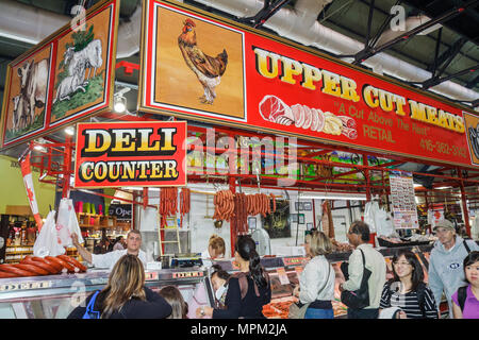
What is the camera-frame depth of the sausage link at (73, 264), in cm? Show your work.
Edge pixels: (58, 255), (82, 272)
Actual size across the line of sight ≈ 37.6 cm
Size in pixels = √((82 − 58)² + (272 − 255)²) = 29 px
Focal length ≈ 310 px
Distance = focal length × actual size / size in pixels = 310 × 37.6 / 29 = 401.9 cm
